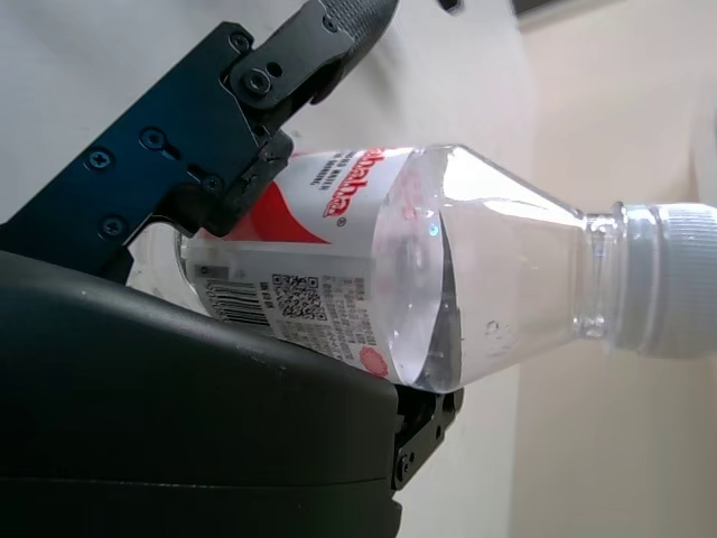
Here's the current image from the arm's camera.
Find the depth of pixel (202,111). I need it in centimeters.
About 7.7 cm from the camera.
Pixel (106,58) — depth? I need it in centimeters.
Around 15.8 cm.
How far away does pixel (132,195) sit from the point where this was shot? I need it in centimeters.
7.1 cm.
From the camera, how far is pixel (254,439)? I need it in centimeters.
About 6.2 cm from the camera.
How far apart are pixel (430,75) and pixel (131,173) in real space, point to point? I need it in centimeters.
Around 39.7 cm, point to point.
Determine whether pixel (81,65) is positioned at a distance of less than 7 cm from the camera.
no
